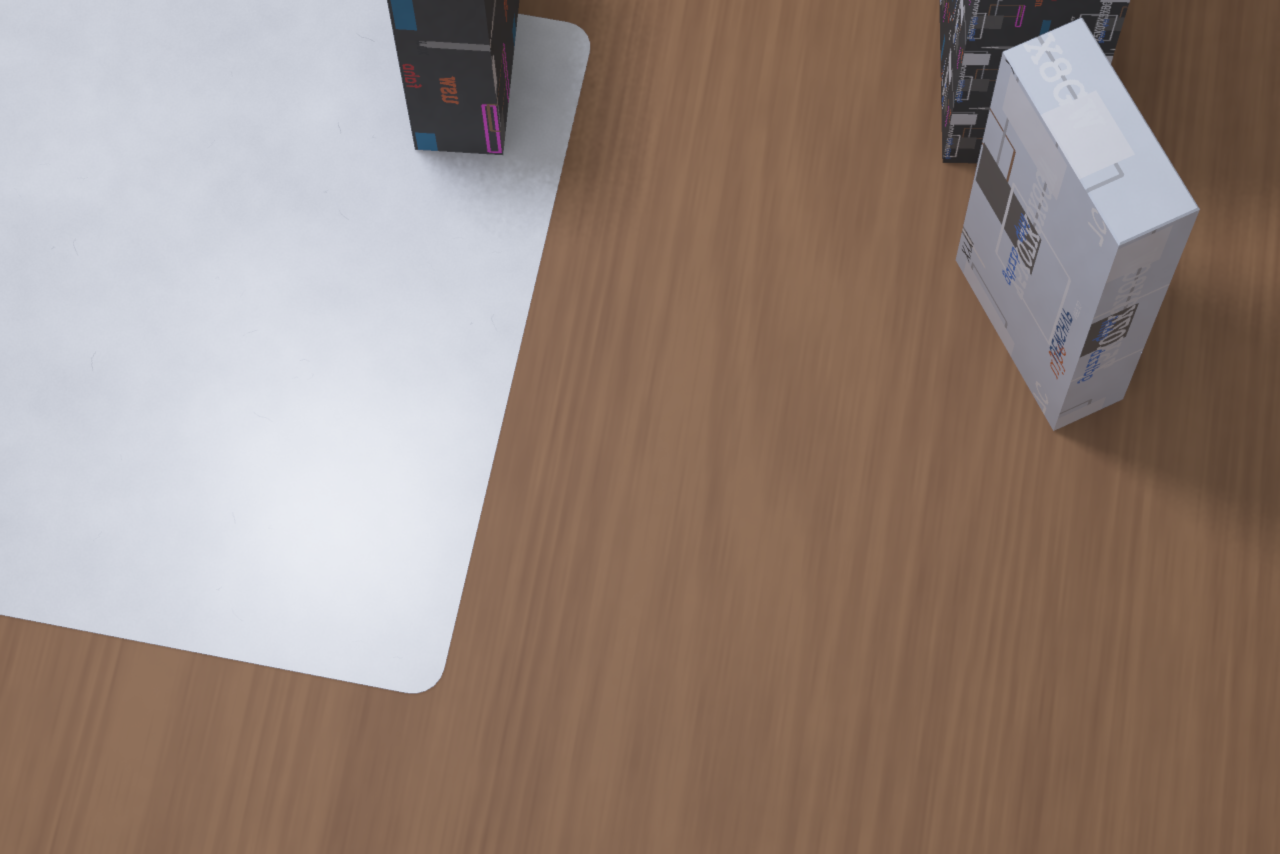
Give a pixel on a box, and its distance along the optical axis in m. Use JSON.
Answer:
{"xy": [1071, 223], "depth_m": 1.058}

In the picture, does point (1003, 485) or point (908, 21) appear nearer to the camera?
point (1003, 485)

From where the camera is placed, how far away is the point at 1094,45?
3.441 ft

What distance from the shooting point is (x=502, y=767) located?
114.1 centimetres

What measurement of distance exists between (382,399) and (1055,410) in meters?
0.291

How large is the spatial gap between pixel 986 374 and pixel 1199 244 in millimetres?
116

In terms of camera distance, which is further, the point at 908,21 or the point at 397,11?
the point at 908,21

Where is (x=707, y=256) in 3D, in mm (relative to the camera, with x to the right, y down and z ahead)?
(30, -76, 1226)

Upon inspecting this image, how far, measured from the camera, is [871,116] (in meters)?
1.251

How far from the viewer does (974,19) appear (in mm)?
1122

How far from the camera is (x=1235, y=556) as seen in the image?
1172 millimetres

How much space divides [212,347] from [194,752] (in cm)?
18.3

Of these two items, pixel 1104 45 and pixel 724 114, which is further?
pixel 724 114

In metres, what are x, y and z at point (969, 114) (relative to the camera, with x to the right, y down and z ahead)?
(0.143, -0.136, 1.198)

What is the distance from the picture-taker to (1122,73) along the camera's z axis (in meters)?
1.258

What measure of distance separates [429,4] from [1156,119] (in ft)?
1.134

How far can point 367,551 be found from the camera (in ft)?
3.858

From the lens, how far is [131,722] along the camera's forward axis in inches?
45.28
